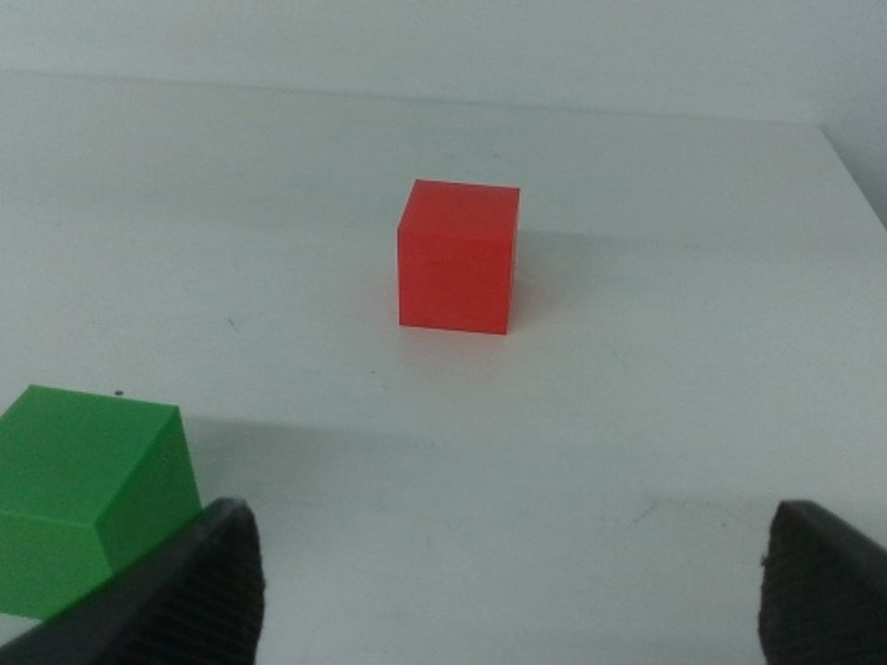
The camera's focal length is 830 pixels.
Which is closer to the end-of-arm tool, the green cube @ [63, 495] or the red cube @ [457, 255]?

green cube

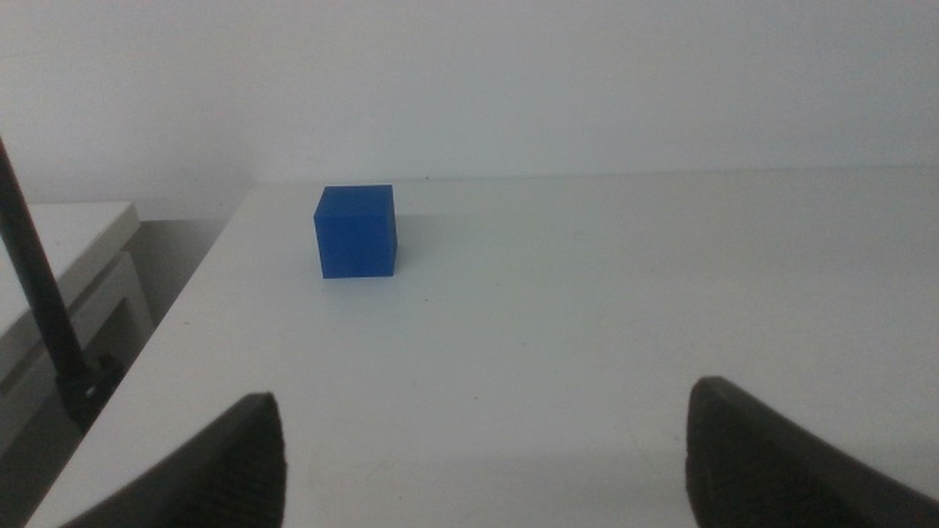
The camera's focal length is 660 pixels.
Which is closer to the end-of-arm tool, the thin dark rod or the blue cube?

blue cube

